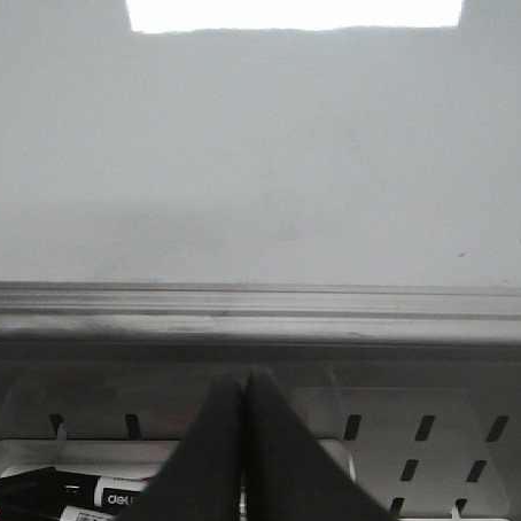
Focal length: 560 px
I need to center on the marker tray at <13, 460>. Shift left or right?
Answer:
Left for the marker tray at <13, 460>.
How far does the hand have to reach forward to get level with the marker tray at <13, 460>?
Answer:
6.5 in in the pointing direction.
